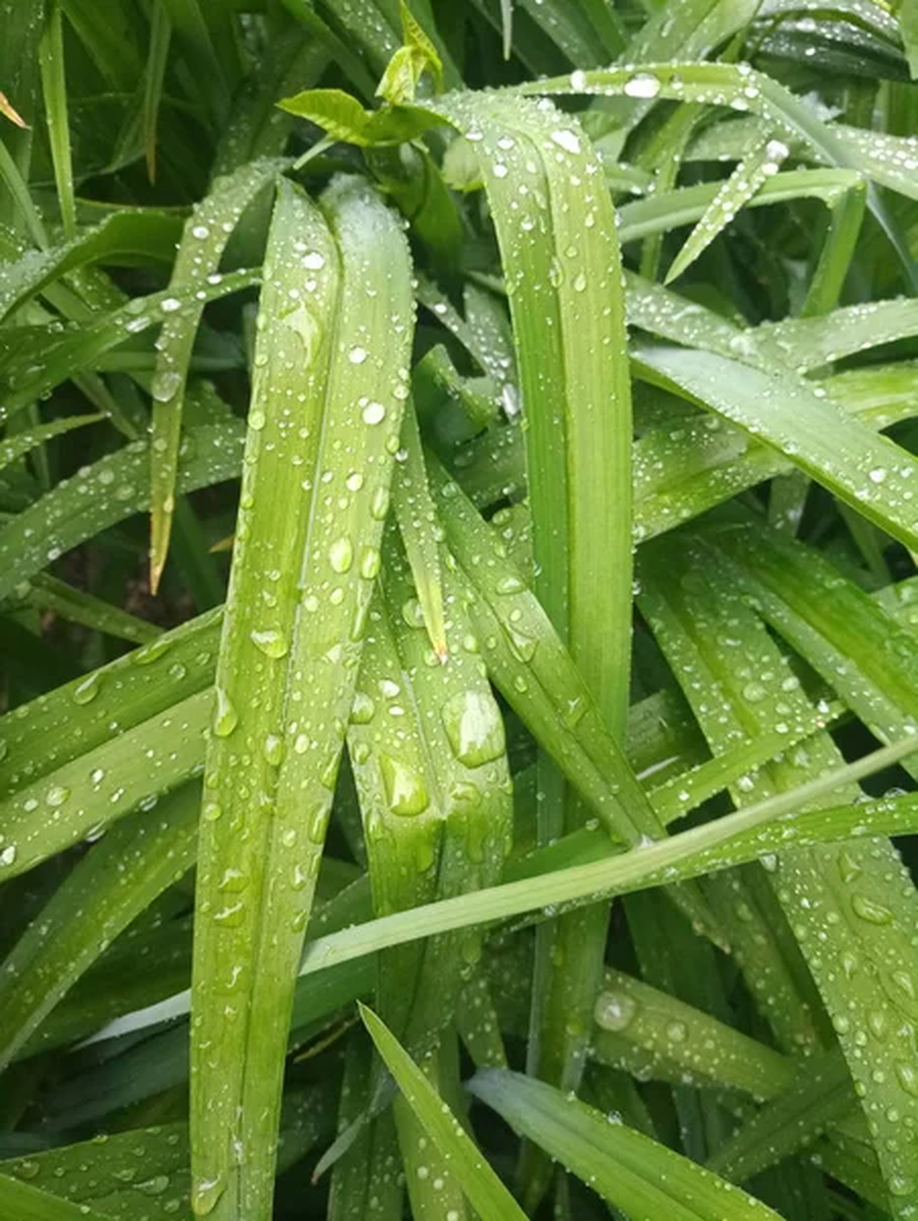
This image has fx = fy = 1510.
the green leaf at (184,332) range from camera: 296 mm
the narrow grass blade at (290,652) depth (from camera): 241 mm
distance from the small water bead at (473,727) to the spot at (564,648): 24 mm
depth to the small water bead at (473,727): 245 mm
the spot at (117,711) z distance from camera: 268 mm
